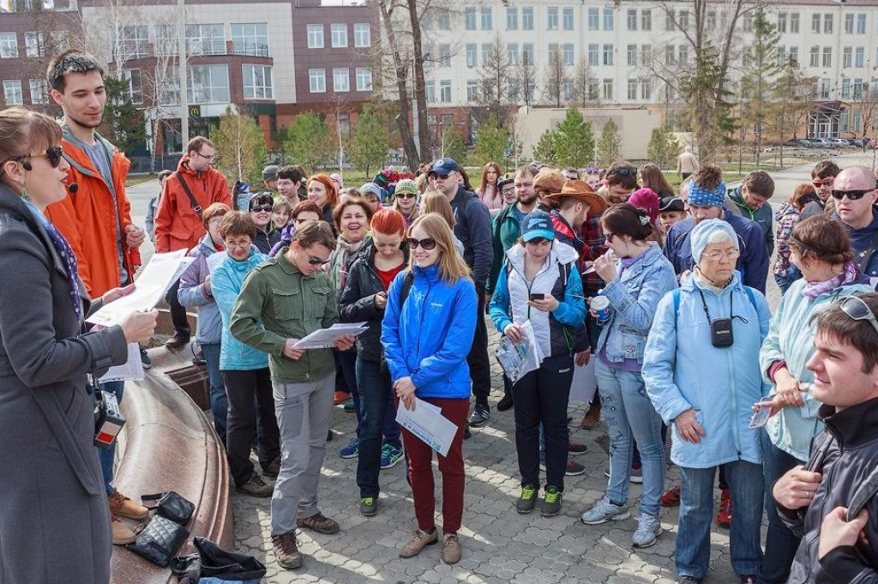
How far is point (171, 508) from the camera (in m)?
4.500
